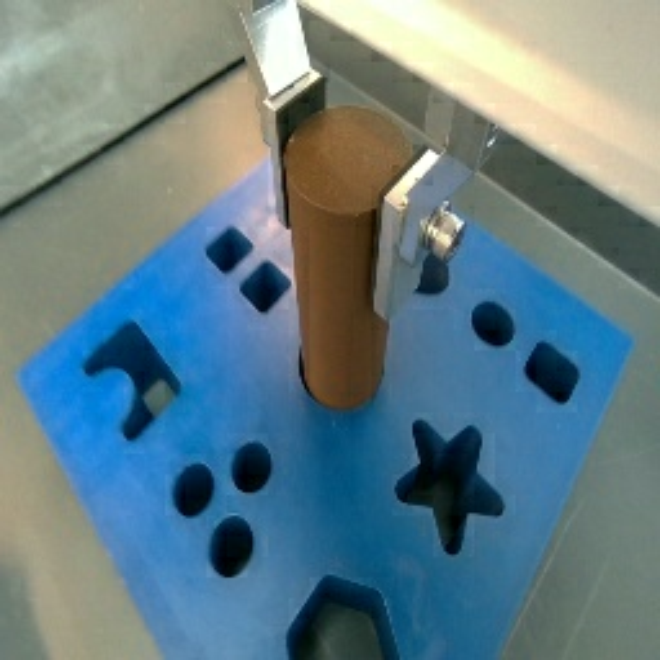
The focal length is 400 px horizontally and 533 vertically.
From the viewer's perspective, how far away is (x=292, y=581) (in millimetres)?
160

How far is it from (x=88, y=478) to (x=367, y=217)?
0.155 metres

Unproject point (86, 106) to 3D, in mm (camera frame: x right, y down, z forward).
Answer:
(-211, -149, 356)

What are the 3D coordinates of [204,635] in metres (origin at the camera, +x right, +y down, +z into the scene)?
(-0.045, 0.087, 0.152)

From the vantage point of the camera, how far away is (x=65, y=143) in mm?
348

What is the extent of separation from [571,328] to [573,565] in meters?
0.093

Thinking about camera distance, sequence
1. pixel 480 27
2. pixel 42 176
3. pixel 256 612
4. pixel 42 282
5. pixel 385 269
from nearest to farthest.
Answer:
1. pixel 480 27
2. pixel 385 269
3. pixel 256 612
4. pixel 42 282
5. pixel 42 176

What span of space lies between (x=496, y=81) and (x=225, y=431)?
156 mm

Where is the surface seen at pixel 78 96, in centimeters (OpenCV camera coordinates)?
(-21.6, -15.5, 35.3)

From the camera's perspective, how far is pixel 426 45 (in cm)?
8.1

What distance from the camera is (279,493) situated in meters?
0.175

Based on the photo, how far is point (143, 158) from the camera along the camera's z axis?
358mm

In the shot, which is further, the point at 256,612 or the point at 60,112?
the point at 60,112

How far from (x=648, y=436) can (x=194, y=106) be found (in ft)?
1.353

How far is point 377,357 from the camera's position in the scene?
0.164 m

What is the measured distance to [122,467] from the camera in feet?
0.596

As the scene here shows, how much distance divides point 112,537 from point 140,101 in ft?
1.047

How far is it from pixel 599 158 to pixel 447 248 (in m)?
0.042

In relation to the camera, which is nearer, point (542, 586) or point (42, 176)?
point (542, 586)

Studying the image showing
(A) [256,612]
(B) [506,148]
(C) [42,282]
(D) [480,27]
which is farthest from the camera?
(B) [506,148]

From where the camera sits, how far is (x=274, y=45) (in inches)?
4.71

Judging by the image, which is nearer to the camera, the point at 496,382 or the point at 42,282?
the point at 496,382

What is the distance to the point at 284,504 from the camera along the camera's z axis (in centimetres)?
17.3
